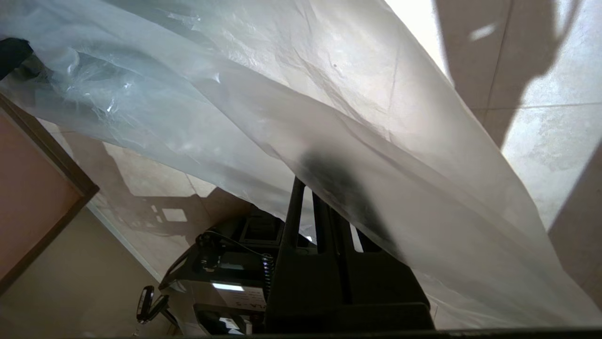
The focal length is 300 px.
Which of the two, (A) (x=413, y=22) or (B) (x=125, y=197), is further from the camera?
(B) (x=125, y=197)

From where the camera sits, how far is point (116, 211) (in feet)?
2.93

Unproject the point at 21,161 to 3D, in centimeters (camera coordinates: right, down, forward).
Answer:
(-62.1, -1.6, 66.9)

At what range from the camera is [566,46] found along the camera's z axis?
0.41 metres

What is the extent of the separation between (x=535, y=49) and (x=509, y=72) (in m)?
0.04

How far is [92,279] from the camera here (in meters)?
0.87

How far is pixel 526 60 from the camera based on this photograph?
1.396 feet

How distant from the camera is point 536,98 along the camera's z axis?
457mm

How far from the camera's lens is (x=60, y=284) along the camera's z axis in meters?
0.78

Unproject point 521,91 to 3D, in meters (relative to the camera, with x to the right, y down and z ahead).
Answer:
(0.330, -0.117, 0.455)

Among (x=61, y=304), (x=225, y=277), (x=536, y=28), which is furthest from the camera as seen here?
(x=61, y=304)

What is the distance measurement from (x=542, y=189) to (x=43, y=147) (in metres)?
1.07

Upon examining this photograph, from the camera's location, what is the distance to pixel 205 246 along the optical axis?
0.52 meters

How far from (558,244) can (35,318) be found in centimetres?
120.5

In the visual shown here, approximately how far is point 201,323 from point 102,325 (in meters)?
0.46

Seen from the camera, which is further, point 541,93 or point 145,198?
point 145,198

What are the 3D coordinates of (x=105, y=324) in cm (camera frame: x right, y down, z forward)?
(-58.5, 46.0, 89.5)

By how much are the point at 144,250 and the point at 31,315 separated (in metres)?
0.34

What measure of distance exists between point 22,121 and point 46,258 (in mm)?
339

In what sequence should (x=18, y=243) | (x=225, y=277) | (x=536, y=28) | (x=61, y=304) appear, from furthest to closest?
(x=61, y=304) > (x=18, y=243) > (x=225, y=277) > (x=536, y=28)

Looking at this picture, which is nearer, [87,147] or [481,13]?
[481,13]

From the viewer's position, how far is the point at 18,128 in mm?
659

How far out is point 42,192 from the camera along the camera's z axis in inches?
27.87
